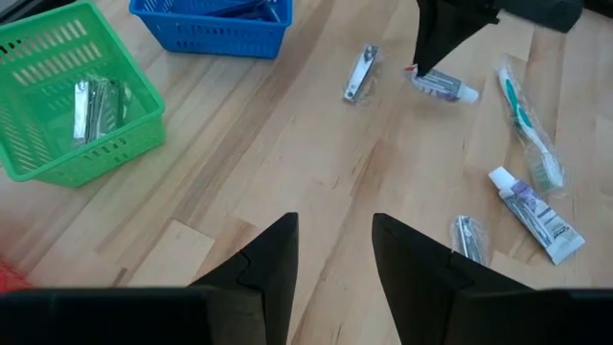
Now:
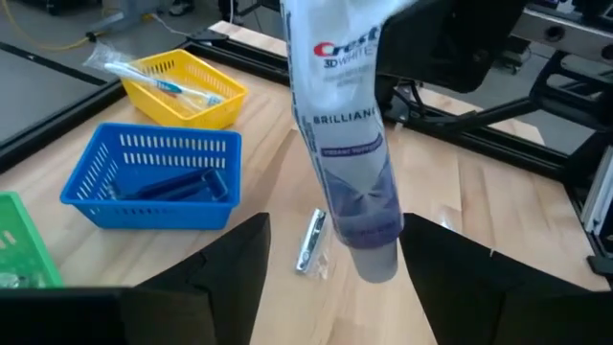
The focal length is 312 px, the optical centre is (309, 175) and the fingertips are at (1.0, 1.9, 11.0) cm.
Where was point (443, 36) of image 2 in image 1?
out of view
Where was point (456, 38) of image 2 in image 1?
out of view
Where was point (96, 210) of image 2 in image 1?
[161, 26]
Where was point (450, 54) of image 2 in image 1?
out of view
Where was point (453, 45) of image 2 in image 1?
out of view
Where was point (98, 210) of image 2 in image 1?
[162, 26]
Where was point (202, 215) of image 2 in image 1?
[256, 39]
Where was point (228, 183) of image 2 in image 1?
[280, 6]
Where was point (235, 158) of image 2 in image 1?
out of view
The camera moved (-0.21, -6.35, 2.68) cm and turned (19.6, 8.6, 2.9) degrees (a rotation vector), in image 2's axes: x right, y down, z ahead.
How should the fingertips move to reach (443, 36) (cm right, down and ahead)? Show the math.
In image 1: out of view, so can't triangulate
Estimated depth ≈ 11.7 cm
Right of the camera = (x - centre x) · depth / focal length = (443 - 309) · 11.7 / 312 = 5.0 cm
Down from the camera = (y - centre y) · depth / focal length = (36 - 175) · 11.7 / 312 = -5.2 cm
From the fingertips = (right, down, depth) - fingertips = (5.0, -5.2, 11.7) - (1.0, 1.9, 11.0) = (4.0, -7.1, 0.7) cm
Is that point where the fingertips would close? no
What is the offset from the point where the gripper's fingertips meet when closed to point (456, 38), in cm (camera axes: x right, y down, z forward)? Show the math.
In image 1: out of view, so can't triangulate
Estimated depth ≈ 12.0 cm
Right of the camera = (x - centre x) · depth / focal length = (456 - 309) · 12.0 / 312 = 5.7 cm
Down from the camera = (y - centre y) · depth / focal length = (38 - 175) · 12.0 / 312 = -5.3 cm
From the fingertips = (right, down, depth) - fingertips = (5.7, -5.3, 12.0) - (1.0, 1.9, 11.0) = (4.7, -7.2, 1.0) cm
Is that point where the fingertips would close? no
